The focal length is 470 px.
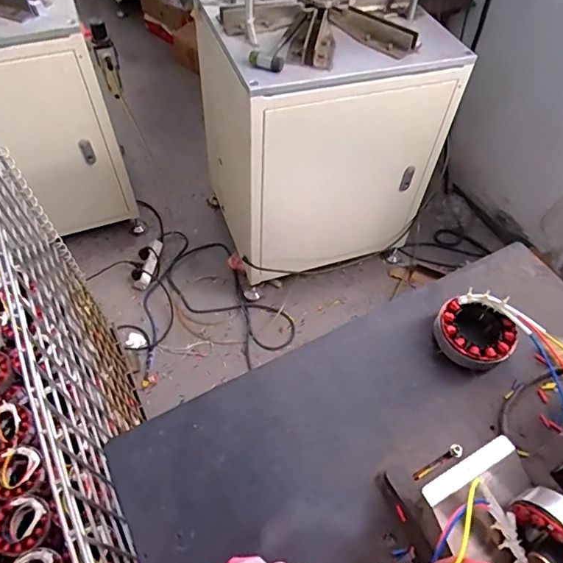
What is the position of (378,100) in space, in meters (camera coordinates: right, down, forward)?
(0.223, -0.416, 1.065)

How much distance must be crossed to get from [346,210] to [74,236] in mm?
934

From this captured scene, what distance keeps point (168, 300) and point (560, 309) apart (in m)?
1.163

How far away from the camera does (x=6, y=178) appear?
854 millimetres

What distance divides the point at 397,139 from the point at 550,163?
0.784m

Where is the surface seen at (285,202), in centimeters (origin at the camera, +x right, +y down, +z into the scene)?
(1.2, -21.0, 123.2)

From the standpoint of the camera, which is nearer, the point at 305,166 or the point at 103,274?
the point at 305,166

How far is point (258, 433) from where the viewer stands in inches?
19.61

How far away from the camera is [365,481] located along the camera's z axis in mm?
471

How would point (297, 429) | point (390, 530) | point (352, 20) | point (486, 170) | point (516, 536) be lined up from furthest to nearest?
point (486, 170)
point (352, 20)
point (297, 429)
point (390, 530)
point (516, 536)

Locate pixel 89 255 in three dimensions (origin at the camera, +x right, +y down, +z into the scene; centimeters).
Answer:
(-67.6, -9.1, 165.3)

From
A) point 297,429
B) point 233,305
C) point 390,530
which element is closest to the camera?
point 390,530

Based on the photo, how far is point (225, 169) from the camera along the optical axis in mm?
1471

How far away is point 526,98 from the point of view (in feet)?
5.180

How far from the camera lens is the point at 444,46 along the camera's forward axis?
1.047 meters

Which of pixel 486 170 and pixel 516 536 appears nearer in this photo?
pixel 516 536

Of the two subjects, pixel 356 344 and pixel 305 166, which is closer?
pixel 356 344

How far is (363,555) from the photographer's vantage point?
1.431 feet

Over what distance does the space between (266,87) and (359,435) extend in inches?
27.83

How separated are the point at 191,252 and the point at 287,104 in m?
0.753

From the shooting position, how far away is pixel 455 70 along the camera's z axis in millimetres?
1054

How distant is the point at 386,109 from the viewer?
1.092m

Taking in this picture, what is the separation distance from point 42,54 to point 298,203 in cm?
73.5
